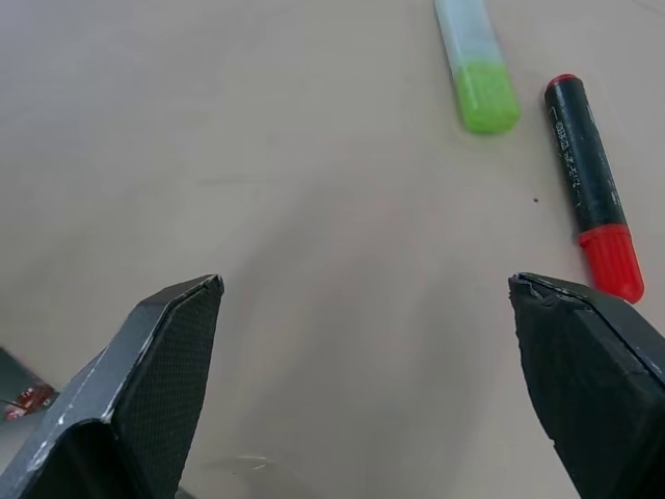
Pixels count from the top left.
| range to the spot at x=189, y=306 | 3.1 in. |
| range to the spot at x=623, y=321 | 2.6 in. |
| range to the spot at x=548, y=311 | 3.1 in. |
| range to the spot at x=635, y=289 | 6.5 in. |
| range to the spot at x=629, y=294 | 6.5 in. |
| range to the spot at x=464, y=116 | 8.0 in. |
